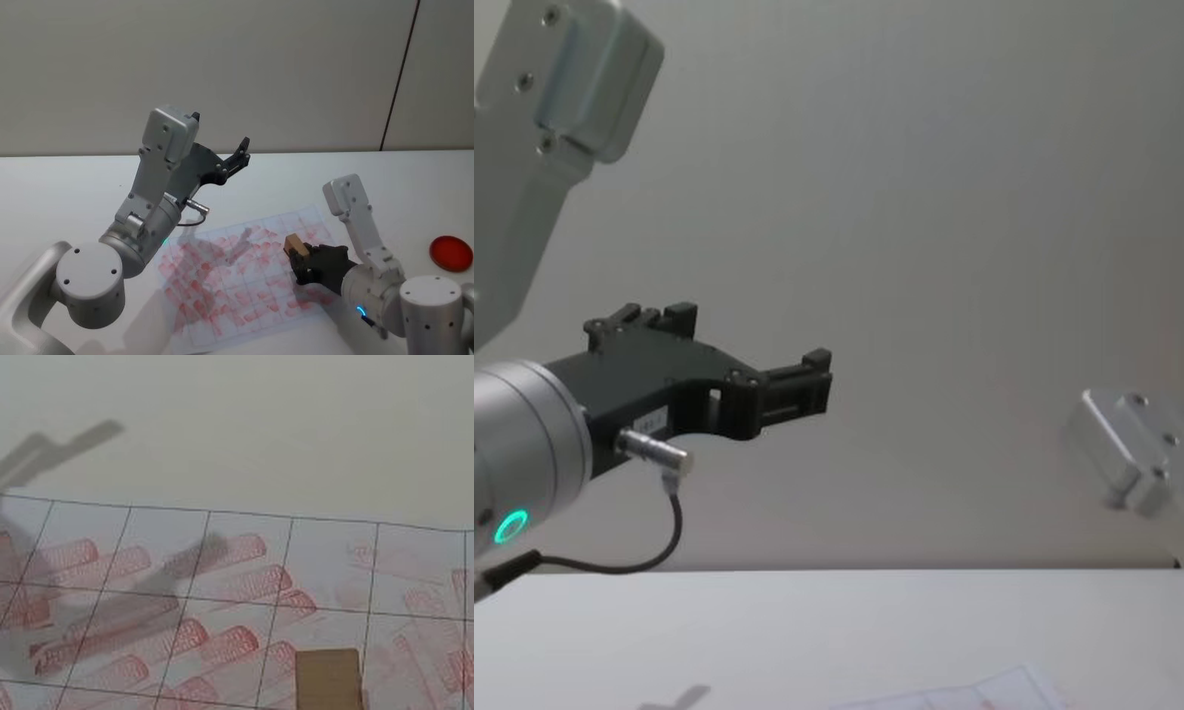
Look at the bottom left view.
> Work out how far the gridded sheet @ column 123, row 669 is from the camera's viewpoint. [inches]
8.4
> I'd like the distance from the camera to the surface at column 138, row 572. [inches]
9.4
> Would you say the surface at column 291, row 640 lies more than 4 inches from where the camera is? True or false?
True
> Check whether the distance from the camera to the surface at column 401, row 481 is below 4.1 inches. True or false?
False
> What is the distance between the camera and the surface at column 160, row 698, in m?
0.204
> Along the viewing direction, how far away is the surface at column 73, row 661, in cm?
21.8
